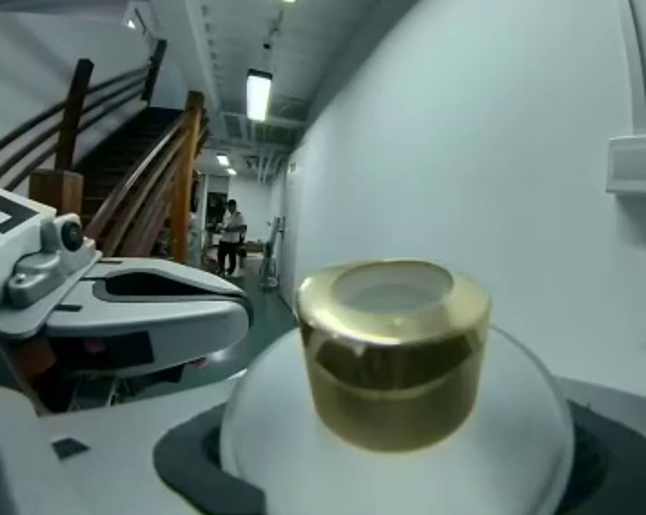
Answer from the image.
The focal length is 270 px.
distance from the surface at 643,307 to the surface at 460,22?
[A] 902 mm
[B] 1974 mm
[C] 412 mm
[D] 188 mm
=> A
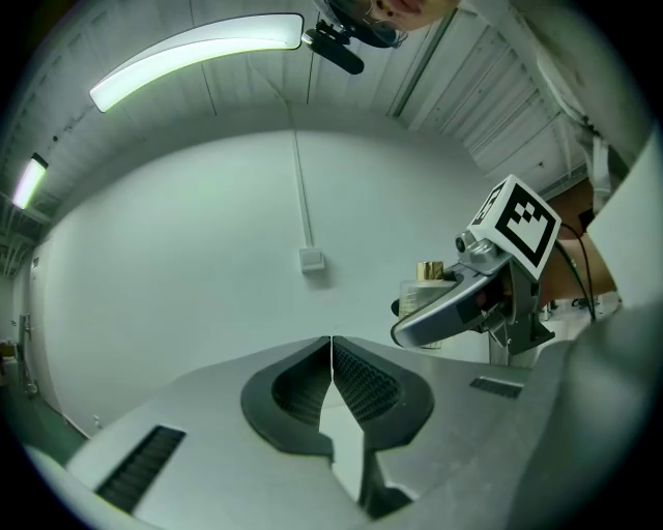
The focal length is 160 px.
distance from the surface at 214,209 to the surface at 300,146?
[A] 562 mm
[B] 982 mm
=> A
